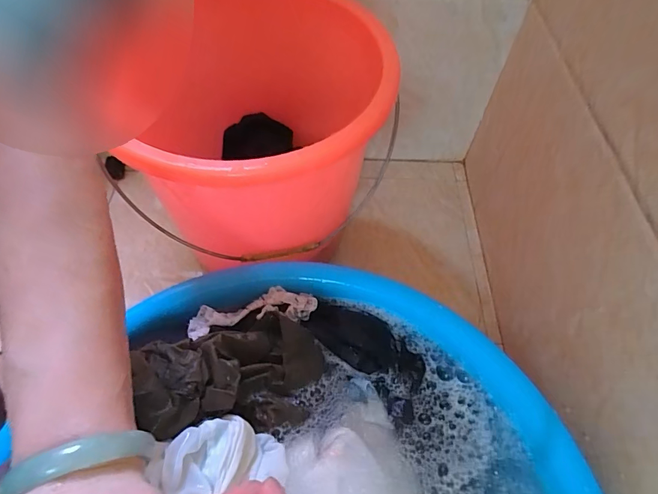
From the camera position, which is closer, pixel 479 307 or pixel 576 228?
pixel 576 228

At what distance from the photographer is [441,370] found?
397 mm

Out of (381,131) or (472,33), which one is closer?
(472,33)

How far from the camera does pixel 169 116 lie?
69.1 centimetres

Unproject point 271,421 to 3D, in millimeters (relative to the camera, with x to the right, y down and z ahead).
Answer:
(-51, 152, 357)

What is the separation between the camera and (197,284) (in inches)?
16.36

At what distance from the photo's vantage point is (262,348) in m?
0.37

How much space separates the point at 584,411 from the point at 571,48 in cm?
36.3

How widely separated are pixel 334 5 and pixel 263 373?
39.7 centimetres

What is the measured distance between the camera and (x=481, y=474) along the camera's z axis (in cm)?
35.2

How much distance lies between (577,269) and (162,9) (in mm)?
603

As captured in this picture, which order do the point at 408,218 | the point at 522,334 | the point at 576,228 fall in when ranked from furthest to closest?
1. the point at 408,218
2. the point at 522,334
3. the point at 576,228

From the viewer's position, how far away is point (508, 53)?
0.59 metres

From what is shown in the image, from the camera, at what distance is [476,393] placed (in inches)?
15.18

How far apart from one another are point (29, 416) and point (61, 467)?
2.8 cm

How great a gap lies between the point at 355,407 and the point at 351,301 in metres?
0.10

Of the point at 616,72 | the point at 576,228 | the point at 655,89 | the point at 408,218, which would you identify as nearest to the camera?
the point at 655,89

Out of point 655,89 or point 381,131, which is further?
point 381,131

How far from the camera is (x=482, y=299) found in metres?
0.61

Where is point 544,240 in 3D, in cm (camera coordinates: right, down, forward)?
(25.2, -0.7, 48.9)

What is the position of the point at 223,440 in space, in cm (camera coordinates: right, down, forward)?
(-8.4, 15.4, 32.3)

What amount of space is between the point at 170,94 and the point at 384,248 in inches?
16.75

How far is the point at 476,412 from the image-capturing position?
1.239ft
